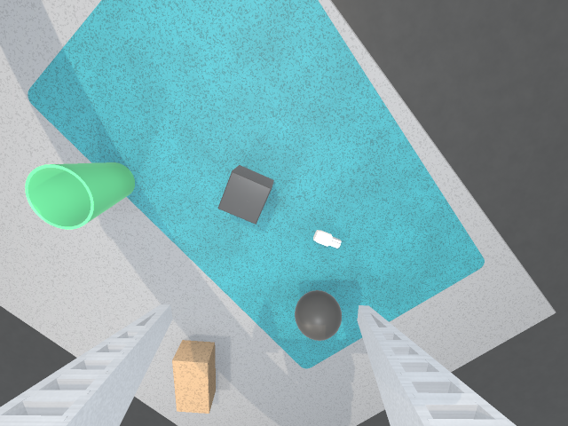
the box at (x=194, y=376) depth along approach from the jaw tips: 201 mm
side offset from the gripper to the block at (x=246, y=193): 35 mm to the left
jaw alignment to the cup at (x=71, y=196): 240 mm to the left, 15 mm up
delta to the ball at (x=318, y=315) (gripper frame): 54 mm to the right, 142 mm down, 176 mm forward
